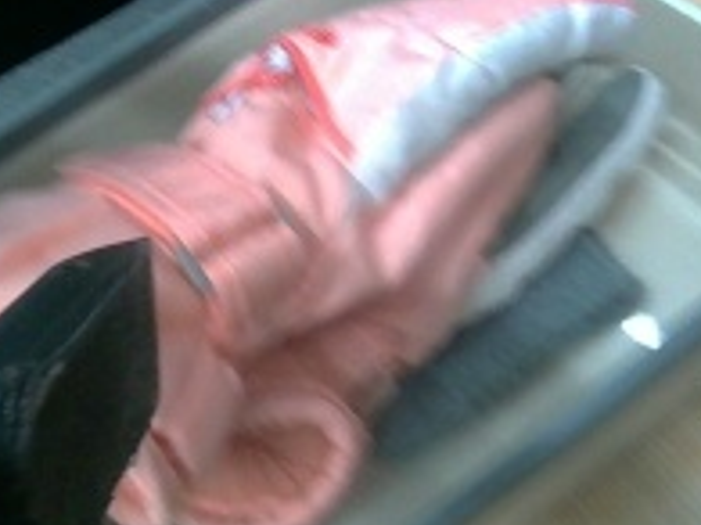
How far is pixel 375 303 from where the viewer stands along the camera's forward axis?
0.649ft

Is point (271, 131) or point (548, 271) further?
point (548, 271)

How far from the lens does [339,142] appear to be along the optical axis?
0.19m

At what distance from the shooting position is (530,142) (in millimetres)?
212

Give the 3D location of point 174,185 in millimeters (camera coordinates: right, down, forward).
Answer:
(-38, -17, 169)

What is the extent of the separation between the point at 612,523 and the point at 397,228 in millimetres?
114

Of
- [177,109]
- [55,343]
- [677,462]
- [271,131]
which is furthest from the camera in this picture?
[177,109]

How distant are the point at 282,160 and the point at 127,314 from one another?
102mm

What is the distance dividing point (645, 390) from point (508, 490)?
37 mm

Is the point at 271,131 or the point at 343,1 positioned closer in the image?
the point at 271,131

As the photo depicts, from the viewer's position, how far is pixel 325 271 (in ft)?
0.59

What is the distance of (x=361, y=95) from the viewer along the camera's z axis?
193 mm

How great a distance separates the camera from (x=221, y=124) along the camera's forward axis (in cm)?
18.8

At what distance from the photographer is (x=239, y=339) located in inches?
6.68

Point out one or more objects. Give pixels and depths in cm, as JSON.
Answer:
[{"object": "glove", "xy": [357, 203], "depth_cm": 18.4}]

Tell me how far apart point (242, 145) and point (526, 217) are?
10.0 centimetres

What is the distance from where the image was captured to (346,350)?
8.04 inches

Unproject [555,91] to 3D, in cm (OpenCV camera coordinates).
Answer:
(5.7, -4.7, 21.5)
